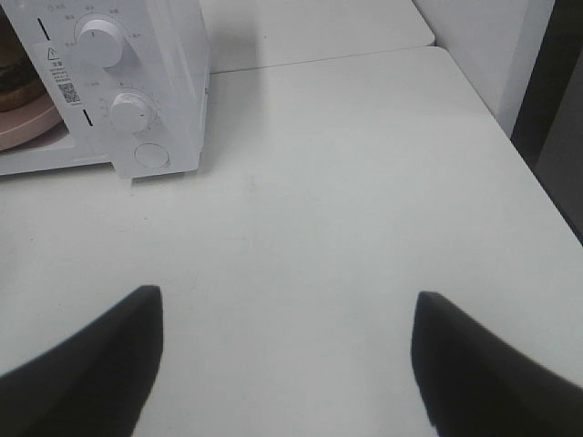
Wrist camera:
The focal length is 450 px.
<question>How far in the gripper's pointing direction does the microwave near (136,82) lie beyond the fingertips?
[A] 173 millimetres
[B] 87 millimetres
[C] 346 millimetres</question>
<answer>C</answer>
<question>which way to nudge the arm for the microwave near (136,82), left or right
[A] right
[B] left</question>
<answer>B</answer>
